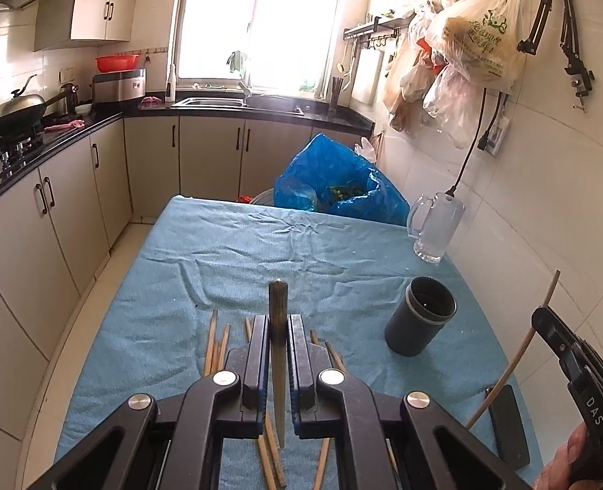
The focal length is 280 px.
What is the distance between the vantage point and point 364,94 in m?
1.490

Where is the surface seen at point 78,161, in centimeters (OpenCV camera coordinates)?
(-97.0, -38.2, 88.4)

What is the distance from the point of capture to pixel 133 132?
4.229 ft

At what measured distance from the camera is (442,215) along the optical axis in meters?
0.560

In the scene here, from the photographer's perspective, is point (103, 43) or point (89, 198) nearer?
point (89, 198)

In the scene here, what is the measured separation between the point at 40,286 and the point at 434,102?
4.943 ft

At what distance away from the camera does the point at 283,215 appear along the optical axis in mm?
642

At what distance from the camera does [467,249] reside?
71.7cm

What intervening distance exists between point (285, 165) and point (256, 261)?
1.156 metres

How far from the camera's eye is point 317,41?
162.7 centimetres

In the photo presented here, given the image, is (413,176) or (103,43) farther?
(103,43)

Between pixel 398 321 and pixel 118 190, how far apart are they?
63.78 inches

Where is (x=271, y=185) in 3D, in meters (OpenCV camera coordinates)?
(-0.177, -0.350, 1.608)

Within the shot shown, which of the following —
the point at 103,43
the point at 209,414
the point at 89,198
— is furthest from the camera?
the point at 103,43

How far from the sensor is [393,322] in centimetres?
39.5

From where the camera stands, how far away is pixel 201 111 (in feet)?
4.267

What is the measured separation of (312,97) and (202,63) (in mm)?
874

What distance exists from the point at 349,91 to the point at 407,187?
3.434 ft

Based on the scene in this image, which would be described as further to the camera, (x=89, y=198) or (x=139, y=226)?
(x=139, y=226)

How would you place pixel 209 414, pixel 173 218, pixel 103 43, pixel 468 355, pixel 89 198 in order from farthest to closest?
pixel 103 43 > pixel 89 198 > pixel 173 218 > pixel 468 355 > pixel 209 414

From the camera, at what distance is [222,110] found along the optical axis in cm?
131.7

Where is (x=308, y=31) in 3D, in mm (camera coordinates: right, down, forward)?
(86, -1552, 1573)

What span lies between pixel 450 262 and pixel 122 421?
2.379 ft
